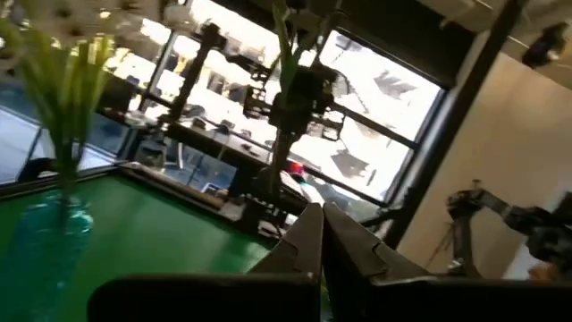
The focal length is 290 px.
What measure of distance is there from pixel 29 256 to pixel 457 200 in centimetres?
98.8

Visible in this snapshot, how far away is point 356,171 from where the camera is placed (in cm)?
364.0

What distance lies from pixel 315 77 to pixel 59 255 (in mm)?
418

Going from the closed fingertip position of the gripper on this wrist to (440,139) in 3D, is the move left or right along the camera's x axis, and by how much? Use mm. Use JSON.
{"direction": "right", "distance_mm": 370}

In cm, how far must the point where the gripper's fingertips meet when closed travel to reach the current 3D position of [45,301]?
31.1

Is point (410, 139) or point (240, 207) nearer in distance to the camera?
point (240, 207)

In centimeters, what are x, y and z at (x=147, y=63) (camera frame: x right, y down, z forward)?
(-125.3, -89.6, 255.7)

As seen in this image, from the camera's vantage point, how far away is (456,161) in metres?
3.161

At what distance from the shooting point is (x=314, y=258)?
6.5cm

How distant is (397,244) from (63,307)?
717mm

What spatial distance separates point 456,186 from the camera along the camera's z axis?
318.1 cm

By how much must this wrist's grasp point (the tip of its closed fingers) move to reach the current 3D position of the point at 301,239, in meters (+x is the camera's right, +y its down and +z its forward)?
(-0.007, 0.000, -0.036)

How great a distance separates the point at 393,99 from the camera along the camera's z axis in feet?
11.283

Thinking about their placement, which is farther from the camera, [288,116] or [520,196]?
[520,196]

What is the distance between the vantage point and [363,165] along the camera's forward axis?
3.619 metres

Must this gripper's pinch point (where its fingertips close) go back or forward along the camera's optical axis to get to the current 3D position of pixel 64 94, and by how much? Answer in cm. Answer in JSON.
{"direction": "forward", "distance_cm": 10.9}

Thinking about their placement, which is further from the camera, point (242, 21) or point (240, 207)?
point (242, 21)

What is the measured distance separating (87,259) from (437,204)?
3.453m

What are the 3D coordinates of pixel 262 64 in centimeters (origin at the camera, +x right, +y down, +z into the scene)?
(-9.9, -36.9, 107.7)

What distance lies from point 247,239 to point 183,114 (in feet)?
2.193

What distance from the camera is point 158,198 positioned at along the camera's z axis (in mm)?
660

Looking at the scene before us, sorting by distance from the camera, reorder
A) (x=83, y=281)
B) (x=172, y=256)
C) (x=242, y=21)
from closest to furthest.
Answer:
(x=83, y=281) < (x=172, y=256) < (x=242, y=21)

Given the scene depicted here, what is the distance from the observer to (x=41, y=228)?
0.815 feet

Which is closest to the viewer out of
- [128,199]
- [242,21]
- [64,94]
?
[64,94]

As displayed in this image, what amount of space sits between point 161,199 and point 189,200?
8.5 centimetres

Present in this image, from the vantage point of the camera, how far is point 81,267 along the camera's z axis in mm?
359

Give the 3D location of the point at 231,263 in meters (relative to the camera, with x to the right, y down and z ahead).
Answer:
(-0.110, 0.189, 0.549)
